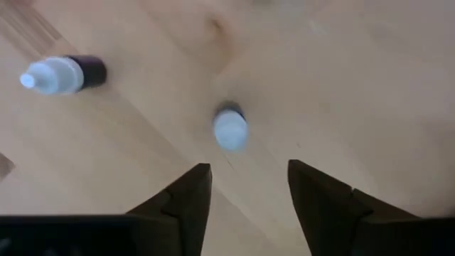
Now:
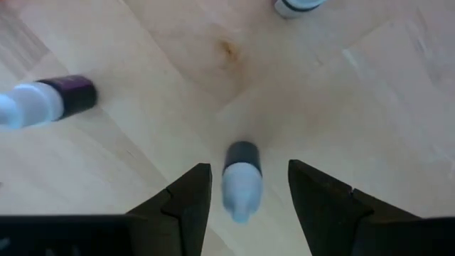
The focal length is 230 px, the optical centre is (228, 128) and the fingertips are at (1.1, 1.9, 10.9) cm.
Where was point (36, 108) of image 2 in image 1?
[66, 76]
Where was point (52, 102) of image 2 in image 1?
[77, 72]
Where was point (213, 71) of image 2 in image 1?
[206, 46]
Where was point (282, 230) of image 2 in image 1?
[272, 179]
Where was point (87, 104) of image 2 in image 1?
[99, 80]
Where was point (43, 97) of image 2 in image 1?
[70, 68]
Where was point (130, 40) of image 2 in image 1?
[134, 22]
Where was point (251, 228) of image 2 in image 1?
[245, 177]
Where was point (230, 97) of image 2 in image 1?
[221, 66]
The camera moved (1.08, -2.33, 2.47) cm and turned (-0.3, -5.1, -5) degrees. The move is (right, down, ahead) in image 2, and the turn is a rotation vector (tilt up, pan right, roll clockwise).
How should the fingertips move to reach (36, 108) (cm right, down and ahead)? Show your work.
Match in image 1: (66, 76)
Lens distortion: small
With the camera's turn undone = (66, 76) rotated by (0.3, 5.1, 5) degrees = (99, 65)
Shift in x = 99 - 36 = 63 px
Pixels from centre = 99 - 228 = -129 px
Depth = (focal length * move right - pixels from centre * move ahead) / shift = (230 * 1.08 - (-129) * 2.47) / 63 = (248.4 - (-318.63)) / 63 = 567.03 / 63 = 9.0 cm
Right of the camera = (x - centre x) * depth / focal length = (36 - 228) * 9.0 / 230 = -7.5 cm
Down from the camera = (y - centre y) * depth / focal length = (108 - 128) * 9.0 / 230 = -0.8 cm
Offset = (right, down, depth) - fingertips = (-7.5, -0.8, 9.0) - (1.1, 1.9, 10.9) = (-8.6, -2.7, -1.9) cm
Between the fingers? no
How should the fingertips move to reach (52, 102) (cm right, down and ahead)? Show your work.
Match in image 1: (77, 72)
Lens distortion: small
With the camera's turn undone = (77, 72) rotated by (0.3, 5.1, 5) degrees = (110, 62)
Shift in x = 110 - 52 = 58 px
Pixels from centre = 110 - 228 = -118 px
Depth = (focal length * move right - pixels from centre * move ahead) / shift = (230 * 1.08 - (-118) * 2.47) / 58 = (248.4 - (-291.46)) / 58 = 539.86 / 58 = 9.3 cm
Right of the camera = (x - centre x) * depth / focal length = (52 - 228) * 9.3 / 230 = -7.1 cm
Down from the camera = (y - centre y) * depth / focal length = (102 - 128) * 9.3 / 230 = -1.1 cm
Offset = (right, down, depth) - fingertips = (-7.1, -1.1, 9.3) - (1.1, 1.9, 10.9) = (-8.2, -3.0, -1.6) cm
Between the fingers? no
